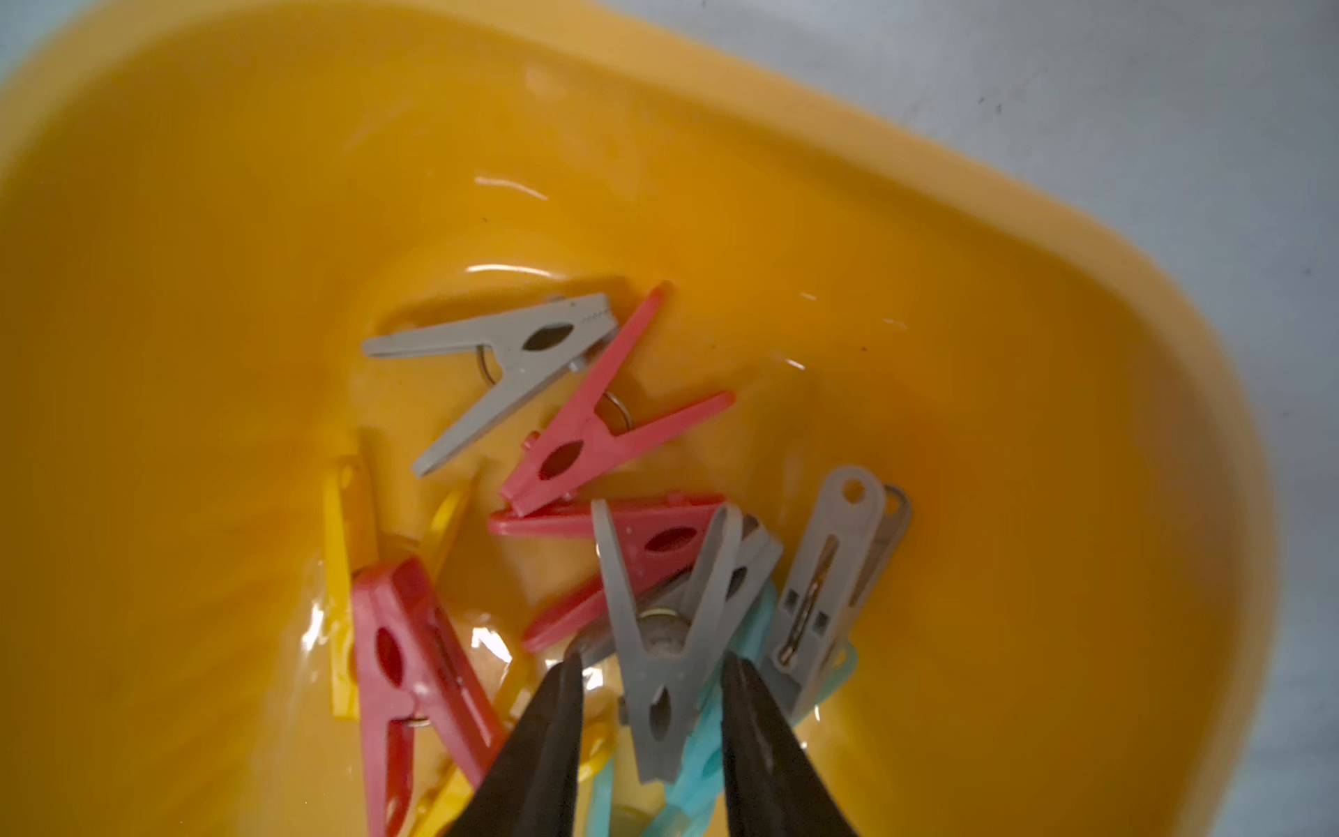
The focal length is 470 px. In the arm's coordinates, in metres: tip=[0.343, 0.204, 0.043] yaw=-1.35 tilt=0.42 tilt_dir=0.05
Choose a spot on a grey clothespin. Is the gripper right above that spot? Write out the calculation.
Grey clothespin: at (676, 615)
Going straight down, the gripper lands at: (658, 686)
Gap right in the image ~ 0.005 m
Gap up in the image ~ 0.011 m
Image right, in the arm's axes = (cos(yaw), sin(yaw)) = (cos(-1.35), sin(-1.35)) = (0.219, -0.976)
Image up, in the arm's axes = (-sin(yaw), cos(yaw)) = (0.976, 0.219)
Move = gap right * image right + gap up * image up = 0.005 * (0.219, -0.976) + 0.011 * (0.976, 0.219) = (0.012, -0.002) m
Goal = tip + move = (0.343, 0.204) + (0.012, -0.002) = (0.355, 0.202) m
Length of the move = sqrt(0.012**2 + (-0.002)**2) = 0.012 m
Lined up (within 0.02 m)? 0.012 < 0.02, so yes
